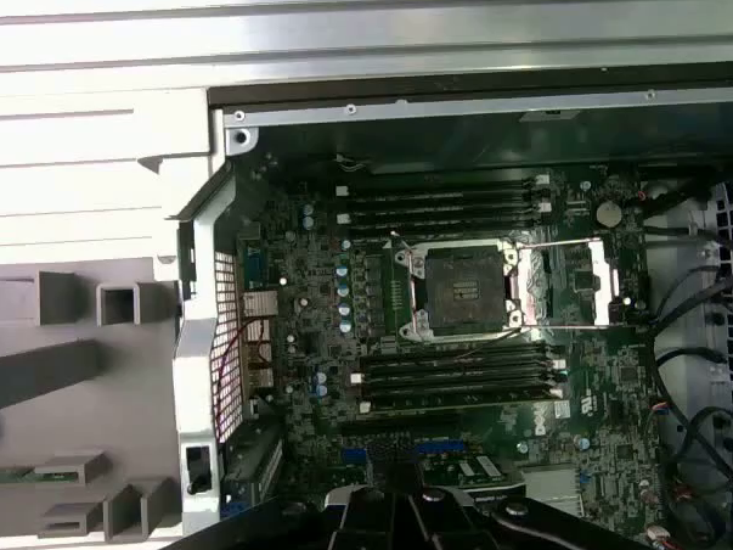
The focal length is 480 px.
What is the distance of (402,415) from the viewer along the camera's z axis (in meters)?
0.359

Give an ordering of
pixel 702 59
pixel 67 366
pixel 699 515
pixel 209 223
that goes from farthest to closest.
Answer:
1. pixel 702 59
2. pixel 699 515
3. pixel 67 366
4. pixel 209 223

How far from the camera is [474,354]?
1.185ft

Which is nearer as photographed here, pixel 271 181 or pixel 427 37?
pixel 271 181

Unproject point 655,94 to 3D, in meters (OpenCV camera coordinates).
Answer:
(0.133, -0.083, 0.219)

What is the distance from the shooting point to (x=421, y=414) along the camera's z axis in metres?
0.360

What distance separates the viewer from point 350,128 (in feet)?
0.762

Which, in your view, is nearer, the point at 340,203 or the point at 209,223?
the point at 209,223

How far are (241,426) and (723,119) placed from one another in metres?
0.331

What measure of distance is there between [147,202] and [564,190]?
32.6cm

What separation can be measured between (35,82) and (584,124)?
0.407 meters

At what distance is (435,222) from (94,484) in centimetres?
33.0

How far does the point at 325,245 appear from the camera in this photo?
36.2cm

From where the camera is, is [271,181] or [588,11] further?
[588,11]

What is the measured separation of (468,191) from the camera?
365mm

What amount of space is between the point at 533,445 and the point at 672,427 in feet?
0.381

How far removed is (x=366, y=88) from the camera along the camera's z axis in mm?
214

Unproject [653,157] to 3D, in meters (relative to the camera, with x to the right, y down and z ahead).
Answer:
(0.221, -0.090, 0.369)

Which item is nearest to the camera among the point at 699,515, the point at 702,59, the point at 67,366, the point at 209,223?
the point at 209,223

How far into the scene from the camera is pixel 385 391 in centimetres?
35.5

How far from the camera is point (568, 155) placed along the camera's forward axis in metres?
0.335

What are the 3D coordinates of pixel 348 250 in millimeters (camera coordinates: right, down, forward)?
(-14, -19, 362)

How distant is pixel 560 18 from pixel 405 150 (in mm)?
213
